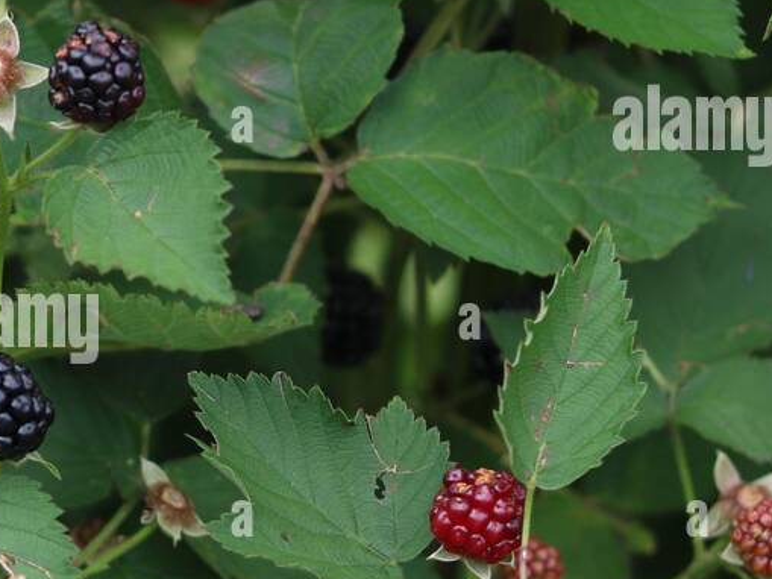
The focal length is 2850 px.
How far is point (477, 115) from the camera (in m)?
0.55
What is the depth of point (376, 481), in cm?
50.1
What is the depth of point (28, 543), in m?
0.47
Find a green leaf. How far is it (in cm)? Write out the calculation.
Position in the image: (516, 167)
Edges: (363, 128), (709, 211)
Size in pixels = sqrt((709 - 363)**2 + (211 - 128)**2) = 356 px
True size ~ 6.8 cm
Distance = focal length * true size / size in pixels = 2850 * 6.8 / 356 = 54.4 cm
